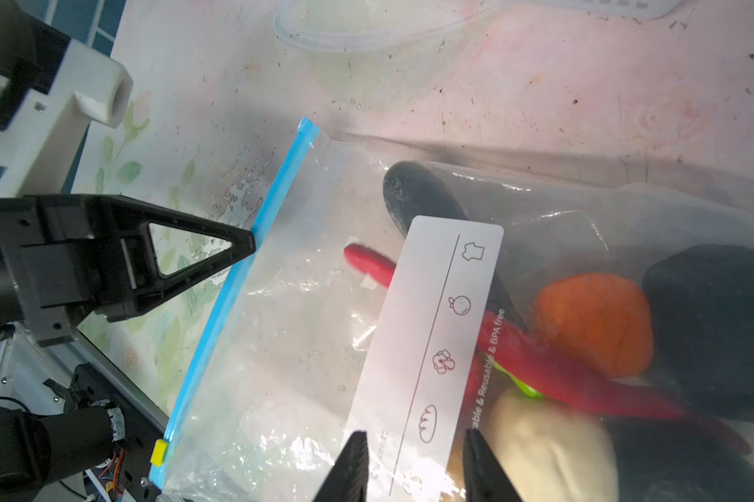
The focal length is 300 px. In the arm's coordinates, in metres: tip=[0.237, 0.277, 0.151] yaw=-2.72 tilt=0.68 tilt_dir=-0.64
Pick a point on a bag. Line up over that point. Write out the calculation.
Bag: at (292, 329)
Going straight down, the gripper lands at: (444, 404)
Offset right in the picture ≈ -0.170 m
Offset up in the picture ≈ 0.024 m
Picture right, in the arm's axes = (cos(yaw), sin(yaw)) = (cos(-2.72), sin(-2.72)) = (-0.912, -0.409)
Picture up, in the arm's axes = (-sin(yaw), cos(yaw)) = (0.409, -0.912)
Move = offset right * picture right + offset up * picture up = -0.170 * (-0.912, -0.409) + 0.024 * (0.409, -0.912) = (0.165, 0.048) m
Goal = tip + move = (0.237, 0.277) + (0.165, 0.048) = (0.402, 0.325) m
Distance to move = sqrt(0.165^2 + 0.048^2) = 0.172 m
Lined up before the move (within 0.02 m)? 0.172 >= 0.02, so no
